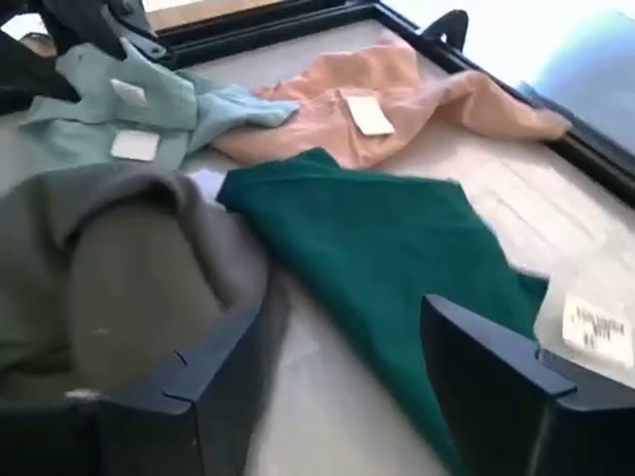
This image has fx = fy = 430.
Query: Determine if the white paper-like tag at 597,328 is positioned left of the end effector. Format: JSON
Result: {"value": false}
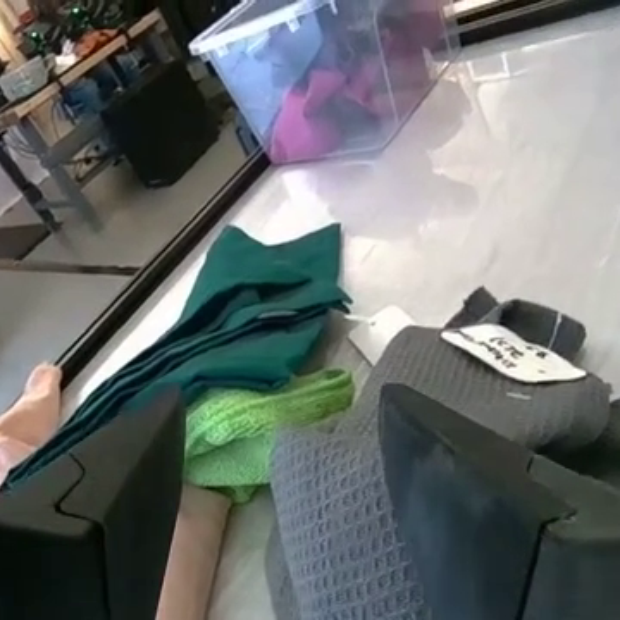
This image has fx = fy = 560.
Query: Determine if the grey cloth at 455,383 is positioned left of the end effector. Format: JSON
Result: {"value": false}
